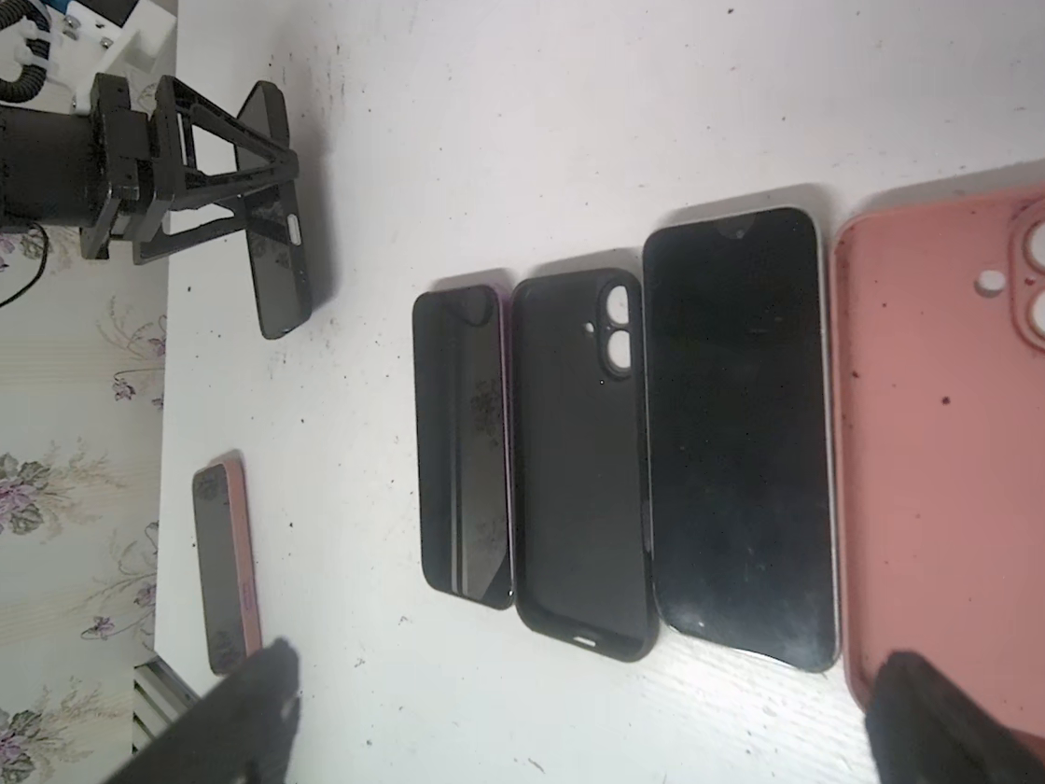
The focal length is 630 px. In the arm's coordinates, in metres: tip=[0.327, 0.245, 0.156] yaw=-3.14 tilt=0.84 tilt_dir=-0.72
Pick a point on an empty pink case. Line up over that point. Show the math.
Empty pink case: at (987, 447)
Where the gripper would land: (854, 503)
Gap right in the picture ≈ 0.038 m
Gap up in the picture ≈ 0.021 m
Picture right, in the arm's axes = (cos(yaw), sin(yaw)) = (cos(-3.14), sin(-3.14)) = (-1.000, -0.002)
Picture up, in the arm's axes = (-sin(yaw), cos(yaw)) = (0.002, -1.000)
Move = gap right * picture right + gap up * picture up = 0.038 * (-1.000, -0.002) + 0.021 * (0.002, -1.000) = (-0.038, -0.021) m
Goal = tip + move = (0.327, 0.245) + (-0.038, -0.021) = (0.289, 0.224) m
Length of the move = sqrt((-0.038)^2 + (-0.021)^2) = 0.043 m
Already lined up (within 0.02 m)? 0.043 >= 0.02, so no
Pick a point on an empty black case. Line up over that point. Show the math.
Empty black case: at (581, 447)
Where the gripper would land: (854, 503)
Gap right in the picture ≈ -0.111 m
Gap up in the picture ≈ 0.009 m
Picture right, in the arm's axes = (cos(yaw), sin(yaw)) = (cos(-3.14), sin(-3.14)) = (-1.000, -0.002)
Picture up, in the arm's axes = (-sin(yaw), cos(yaw)) = (0.002, -1.000)
Move = gap right * picture right + gap up * picture up = -0.111 * (-1.000, -0.002) + 0.009 * (0.002, -1.000) = (0.111, -0.009) m
Goal = tip + move = (0.327, 0.245) + (0.111, -0.009) = (0.438, 0.236) m
Length of the move = sqrt(0.111^2 + (-0.009)^2) = 0.111 m
Already lined up (within 0.02 m)? 0.111 >= 0.02, so no
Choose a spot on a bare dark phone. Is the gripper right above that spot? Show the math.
Bare dark phone: at (460, 438)
Where the gripper would land: (854, 503)
Gap right in the picture ≈ -0.186 m
Gap up in the picture ≈ 0.007 m
Picture right, in the arm's axes = (cos(yaw), sin(yaw)) = (cos(-3.14), sin(-3.14)) = (-1.000, -0.002)
Picture up, in the arm's axes = (-sin(yaw), cos(yaw)) = (0.002, -1.000)
Move = gap right * picture right + gap up * picture up = -0.186 * (-1.000, -0.002) + 0.007 * (0.002, -1.000) = (0.186, -0.007) m
Goal = tip + move = (0.327, 0.245) + (0.186, -0.007) = (0.513, 0.238) m
Length of the move = sqrt(0.186^2 + (-0.007)^2) = 0.186 m
Lined up (within 0.02 m)? 0.186 >= 0.02, so no
